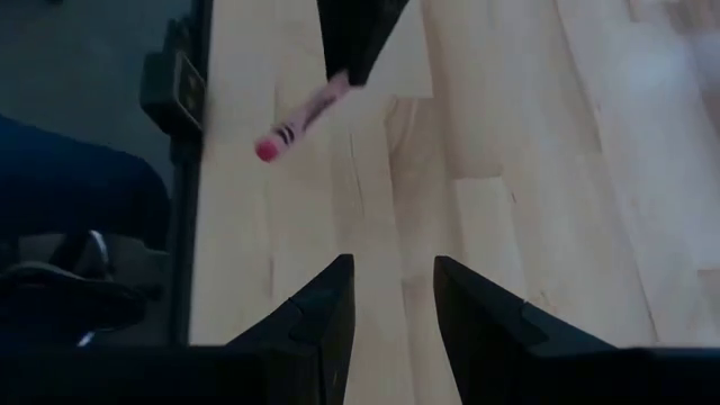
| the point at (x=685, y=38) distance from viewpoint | 14 inches. |
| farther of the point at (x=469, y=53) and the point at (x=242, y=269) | The point at (x=469, y=53). |
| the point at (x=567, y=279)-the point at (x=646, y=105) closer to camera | The point at (x=567, y=279). |
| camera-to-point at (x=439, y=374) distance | 10 inches. |
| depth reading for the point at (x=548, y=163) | 12 inches. |
